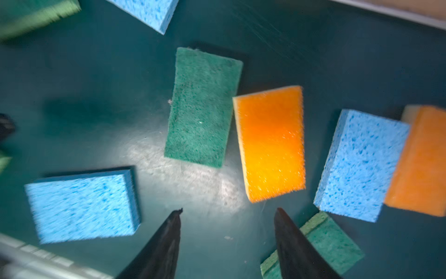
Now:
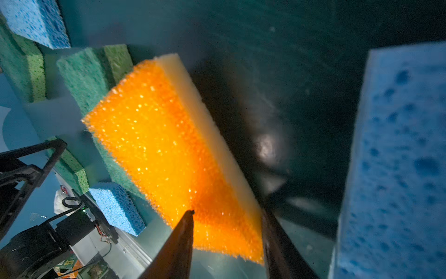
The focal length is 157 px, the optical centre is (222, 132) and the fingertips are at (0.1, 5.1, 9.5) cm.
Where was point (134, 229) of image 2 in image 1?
[133, 225]
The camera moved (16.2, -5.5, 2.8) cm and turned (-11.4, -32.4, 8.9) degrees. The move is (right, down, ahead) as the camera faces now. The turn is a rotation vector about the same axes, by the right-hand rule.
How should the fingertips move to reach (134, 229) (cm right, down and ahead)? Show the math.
Same point in image 1: (133, 225)
Lens distortion: small
Without the rotation = (133, 225) rotated by (11.4, 32.4, -8.9) degrees = (243, 183)
Shift in x = 243 − 134 = 109 px
Pixels from centre = 243 − 222 = 21 px
Depth = (focal length × move right − pixels from centre × move ahead) ÷ shift = (157 × 16.2 − 21 × 2.8) ÷ 109 = (2543.4 − 58.8) ÷ 109 = 2484.6 ÷ 109 = 22.8 cm
Right of the camera ≈ -12.9 cm
Down from the camera ≈ 13.2 cm
Offset = (right, down, depth) − fingertips = (-12.9, 13.2, 22.8) − (0.1, 5.1, 9.5) = (-13.0, 8.1, 13.3) cm
Is that point where the fingertips would close? no
